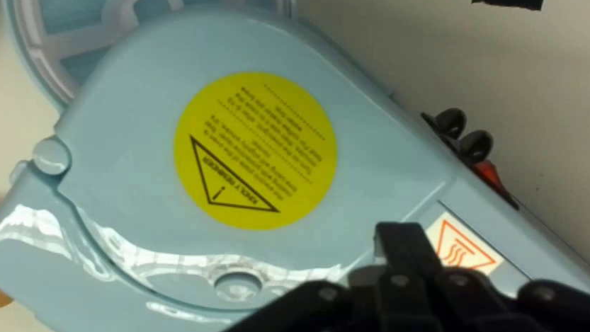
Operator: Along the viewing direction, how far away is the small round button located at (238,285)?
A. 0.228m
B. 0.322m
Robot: A. 0.228m
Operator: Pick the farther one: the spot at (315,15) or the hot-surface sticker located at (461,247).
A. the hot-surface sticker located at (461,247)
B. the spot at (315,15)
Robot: B. the spot at (315,15)
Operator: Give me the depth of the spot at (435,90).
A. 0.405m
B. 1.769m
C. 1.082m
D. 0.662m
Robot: A. 0.405m
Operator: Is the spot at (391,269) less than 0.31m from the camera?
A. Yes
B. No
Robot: A. Yes
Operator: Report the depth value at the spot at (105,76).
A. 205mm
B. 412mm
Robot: A. 205mm
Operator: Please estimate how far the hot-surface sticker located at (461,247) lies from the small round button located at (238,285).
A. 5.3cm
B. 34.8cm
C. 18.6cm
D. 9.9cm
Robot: D. 9.9cm
